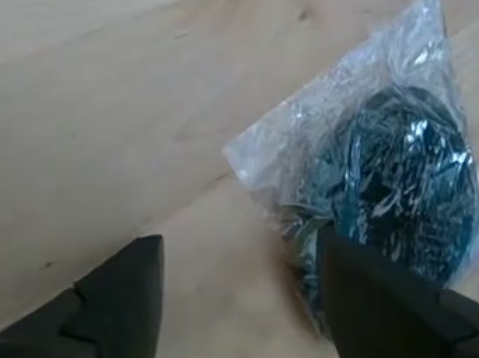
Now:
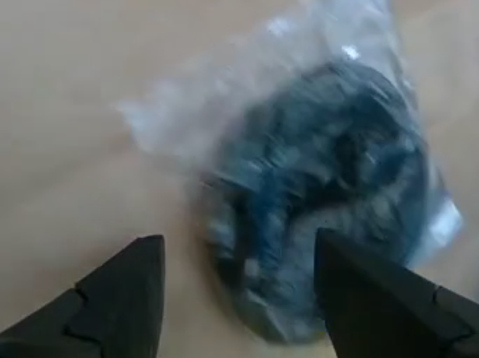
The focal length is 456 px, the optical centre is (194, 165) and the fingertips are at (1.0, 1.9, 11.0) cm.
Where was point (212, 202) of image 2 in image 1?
[292, 227]
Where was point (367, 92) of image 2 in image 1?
[422, 114]
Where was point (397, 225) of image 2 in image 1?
[446, 236]
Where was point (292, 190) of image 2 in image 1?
[355, 211]
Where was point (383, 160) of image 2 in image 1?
[434, 175]
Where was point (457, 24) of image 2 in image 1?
out of view
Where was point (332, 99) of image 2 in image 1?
[392, 123]
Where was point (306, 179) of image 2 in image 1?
[368, 200]
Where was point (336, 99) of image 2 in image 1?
[395, 123]
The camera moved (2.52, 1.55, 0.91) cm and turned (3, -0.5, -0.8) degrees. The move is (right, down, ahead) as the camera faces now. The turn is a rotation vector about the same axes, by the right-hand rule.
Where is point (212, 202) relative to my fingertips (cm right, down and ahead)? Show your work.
Same point in image 1: (292, 227)
Lens distortion: small
Without the rotation = (292, 227) rotated by (-3, 0.5, 0.8) degrees = (296, 253)
Shift in x = 296 - 212 = 84 px
Pixels from centre = 296 - 194 = 102 px
Depth = (focal length * move right - pixels from centre * move ahead) / shift = (456 * 2.52 - 102 * 0.91) / 84 = (1149.12 - 92.82) / 84 = 1056.3 / 84 = 12.6 cm
Right of the camera = (x - centre x) * depth / focal length = (212 - 194) * 12.6 / 456 = 0.5 cm
Down from the camera = (y - centre y) * depth / focal length = (202 - 165) * 12.6 / 456 = 1.0 cm
From the fingertips = (right, down, depth) - fingertips = (0.5, 1.0, 12.6) - (1.0, 1.9, 11.0) = (-0.5, -0.9, 1.6) cm
Would the fingertips close on that exact spot? no
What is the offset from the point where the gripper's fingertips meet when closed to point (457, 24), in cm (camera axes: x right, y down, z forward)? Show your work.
Same point in image 1: out of view, so can't triangulate
Depth ~ 18.9 cm
Right of the camera = (x - centre x) * depth / focal length = (457 - 194) * 18.9 / 456 = 10.9 cm
Down from the camera = (y - centre y) * depth / focal length = (24 - 165) * 18.9 / 456 = -5.8 cm
From the fingertips = (right, down, depth) - fingertips = (10.9, -5.8, 18.9) - (1.0, 1.9, 11.0) = (9.9, -7.7, 7.9) cm
Would the fingertips close on that exact spot? no
